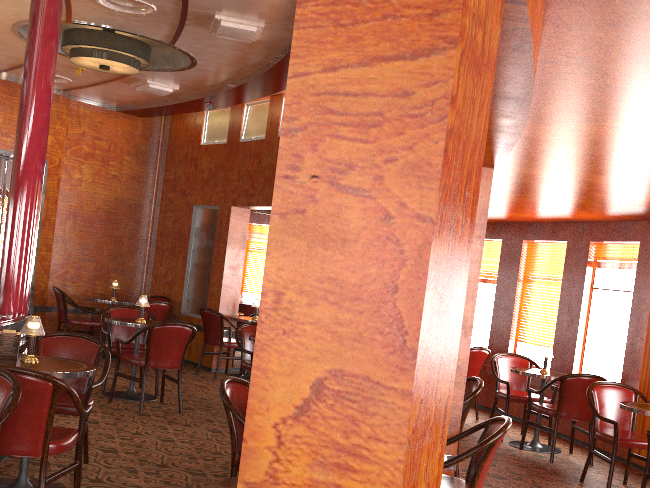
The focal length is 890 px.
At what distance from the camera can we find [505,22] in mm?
2139

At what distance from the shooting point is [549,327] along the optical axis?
382 inches

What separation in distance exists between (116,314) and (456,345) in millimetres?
7668

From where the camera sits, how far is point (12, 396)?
3704 mm

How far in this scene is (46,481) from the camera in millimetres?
4118

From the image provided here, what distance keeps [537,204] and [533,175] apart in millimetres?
1932

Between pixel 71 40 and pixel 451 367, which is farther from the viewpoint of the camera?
pixel 71 40

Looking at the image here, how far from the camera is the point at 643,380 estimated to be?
7.79m

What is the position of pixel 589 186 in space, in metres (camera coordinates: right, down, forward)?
(1.90, -0.41, 6.36)

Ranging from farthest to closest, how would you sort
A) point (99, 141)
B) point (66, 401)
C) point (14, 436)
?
1. point (99, 141)
2. point (66, 401)
3. point (14, 436)

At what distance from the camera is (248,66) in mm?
8389

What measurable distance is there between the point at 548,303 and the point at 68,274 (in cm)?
604

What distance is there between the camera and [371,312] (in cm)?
134

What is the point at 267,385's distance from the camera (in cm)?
139

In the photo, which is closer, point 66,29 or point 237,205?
point 66,29

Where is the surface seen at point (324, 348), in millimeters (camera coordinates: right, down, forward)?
(-1, 162, 1365)

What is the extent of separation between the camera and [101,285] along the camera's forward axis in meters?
11.9

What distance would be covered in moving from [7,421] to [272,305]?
3045mm

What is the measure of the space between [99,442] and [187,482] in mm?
1108

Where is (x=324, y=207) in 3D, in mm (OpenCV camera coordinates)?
(-1, -56, 1382)

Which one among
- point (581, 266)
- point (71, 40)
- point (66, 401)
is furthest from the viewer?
point (581, 266)

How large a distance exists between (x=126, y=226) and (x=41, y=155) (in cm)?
620

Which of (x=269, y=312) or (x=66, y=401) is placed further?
(x=66, y=401)
